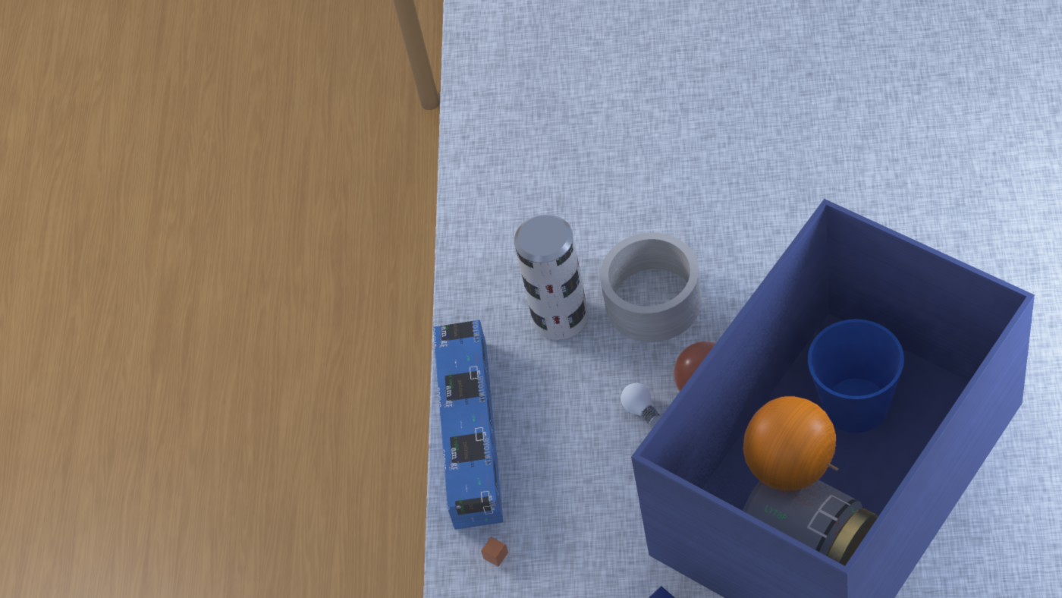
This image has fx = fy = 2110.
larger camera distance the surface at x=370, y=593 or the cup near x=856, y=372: The surface at x=370, y=593
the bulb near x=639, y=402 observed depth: 1.9 m
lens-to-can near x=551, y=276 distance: 1.9 m
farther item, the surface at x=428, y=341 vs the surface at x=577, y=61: The surface at x=428, y=341
